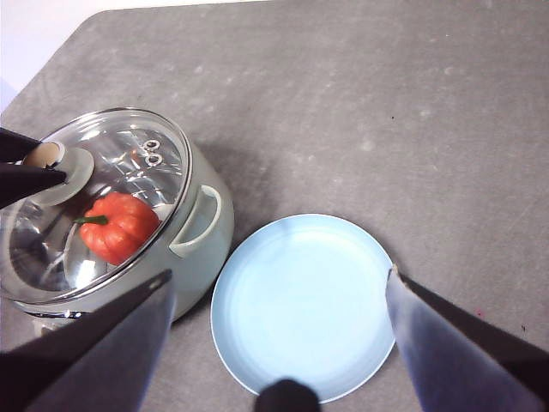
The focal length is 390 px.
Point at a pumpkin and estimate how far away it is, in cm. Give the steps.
Position in the image: (118, 225)
Opposite edges: (93, 252), (139, 200)
Apparent span = √((139 − 93)² + (252 − 200)²) = 69 px
Actual span ≈ 7.2 cm
Depth = focal length × actual span / apparent span = 390 × 7.2 / 69 = 40.7 cm
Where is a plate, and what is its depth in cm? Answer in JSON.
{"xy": [300, 300], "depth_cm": 41.9}
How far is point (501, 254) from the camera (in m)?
0.391
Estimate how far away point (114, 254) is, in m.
0.409
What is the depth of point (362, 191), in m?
0.475
